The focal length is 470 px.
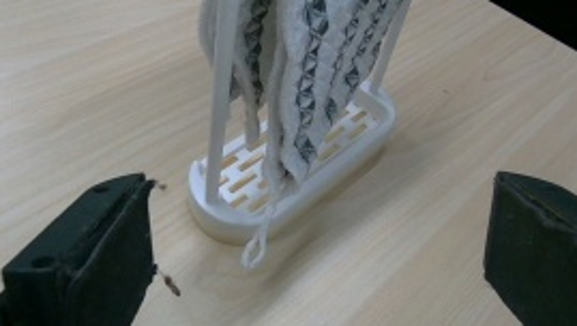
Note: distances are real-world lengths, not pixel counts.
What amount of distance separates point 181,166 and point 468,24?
0.34 meters

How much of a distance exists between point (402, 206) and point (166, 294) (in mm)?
163

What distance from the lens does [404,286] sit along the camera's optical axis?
0.913 ft

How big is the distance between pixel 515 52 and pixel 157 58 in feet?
1.11

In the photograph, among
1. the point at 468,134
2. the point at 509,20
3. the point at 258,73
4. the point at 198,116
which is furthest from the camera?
the point at 509,20

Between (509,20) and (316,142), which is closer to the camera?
(316,142)

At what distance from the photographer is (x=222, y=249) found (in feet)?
0.90

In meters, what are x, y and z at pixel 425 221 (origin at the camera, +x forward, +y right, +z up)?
(0.311, 0.092, -0.039)

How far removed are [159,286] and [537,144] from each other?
1.014ft

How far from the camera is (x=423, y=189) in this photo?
329mm

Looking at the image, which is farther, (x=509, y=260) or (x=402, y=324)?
(x=402, y=324)

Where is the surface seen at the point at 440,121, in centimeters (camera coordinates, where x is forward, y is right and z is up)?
(37.8, 12.3, 3.4)

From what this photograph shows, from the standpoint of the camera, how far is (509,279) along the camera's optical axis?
0.260 ft

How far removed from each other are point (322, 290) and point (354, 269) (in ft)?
0.08

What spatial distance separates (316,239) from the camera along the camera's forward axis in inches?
11.41

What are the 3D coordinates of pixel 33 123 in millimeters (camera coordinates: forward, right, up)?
(314, -174, 27)

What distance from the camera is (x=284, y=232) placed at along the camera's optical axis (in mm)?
289

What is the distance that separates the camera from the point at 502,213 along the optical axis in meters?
0.08

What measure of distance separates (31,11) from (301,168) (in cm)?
30.3

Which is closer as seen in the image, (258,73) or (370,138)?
(258,73)

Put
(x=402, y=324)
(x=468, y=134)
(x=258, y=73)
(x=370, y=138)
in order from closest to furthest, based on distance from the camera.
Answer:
1. (x=258, y=73)
2. (x=402, y=324)
3. (x=370, y=138)
4. (x=468, y=134)

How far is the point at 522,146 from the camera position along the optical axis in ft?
1.22

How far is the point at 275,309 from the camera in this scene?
0.26 meters
